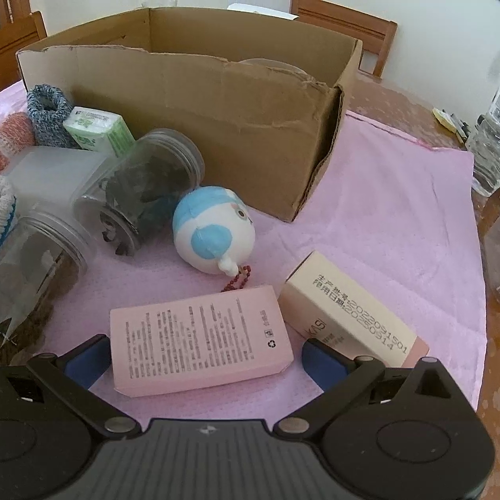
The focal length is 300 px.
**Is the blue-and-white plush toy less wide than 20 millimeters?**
no

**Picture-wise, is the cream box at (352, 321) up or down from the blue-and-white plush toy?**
down

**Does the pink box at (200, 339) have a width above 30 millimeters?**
yes

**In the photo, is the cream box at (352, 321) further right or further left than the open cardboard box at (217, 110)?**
right

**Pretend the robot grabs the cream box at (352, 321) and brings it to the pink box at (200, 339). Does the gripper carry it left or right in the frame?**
left

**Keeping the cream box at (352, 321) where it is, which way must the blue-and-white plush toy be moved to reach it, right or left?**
right

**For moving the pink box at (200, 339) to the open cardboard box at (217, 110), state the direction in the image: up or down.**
up

